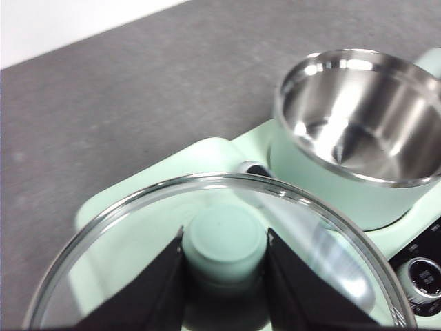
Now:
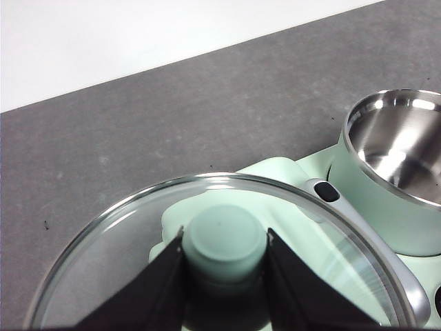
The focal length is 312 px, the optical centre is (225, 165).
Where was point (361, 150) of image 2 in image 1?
[299, 122]
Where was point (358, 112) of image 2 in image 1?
[290, 81]
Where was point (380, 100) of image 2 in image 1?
[311, 65]
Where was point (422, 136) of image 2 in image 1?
[362, 99]
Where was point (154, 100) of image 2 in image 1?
[75, 80]
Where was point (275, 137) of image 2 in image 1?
[216, 112]
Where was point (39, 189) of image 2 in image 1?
out of view
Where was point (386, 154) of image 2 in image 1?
[327, 122]
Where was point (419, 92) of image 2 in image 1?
[353, 51]
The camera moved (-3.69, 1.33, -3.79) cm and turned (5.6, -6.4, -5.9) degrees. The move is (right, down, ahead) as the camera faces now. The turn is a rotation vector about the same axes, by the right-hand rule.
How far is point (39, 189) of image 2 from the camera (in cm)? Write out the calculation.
Match in image 1: out of view, so can't triangulate
Estimated depth ≈ 44.3 cm
